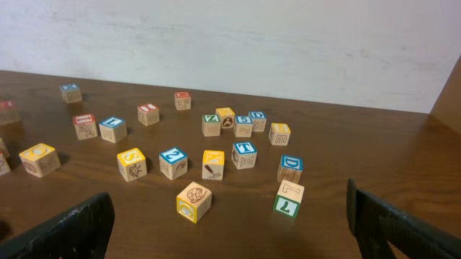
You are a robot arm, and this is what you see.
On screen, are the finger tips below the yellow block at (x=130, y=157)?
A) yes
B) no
A
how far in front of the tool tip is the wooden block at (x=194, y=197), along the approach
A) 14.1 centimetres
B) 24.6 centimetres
A
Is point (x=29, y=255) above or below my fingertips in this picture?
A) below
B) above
A
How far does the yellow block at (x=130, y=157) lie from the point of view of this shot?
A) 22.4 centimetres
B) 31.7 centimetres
B
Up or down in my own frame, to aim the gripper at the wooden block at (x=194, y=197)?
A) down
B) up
A
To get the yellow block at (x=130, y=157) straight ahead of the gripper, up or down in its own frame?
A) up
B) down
B
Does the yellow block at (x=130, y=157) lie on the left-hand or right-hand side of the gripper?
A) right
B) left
B
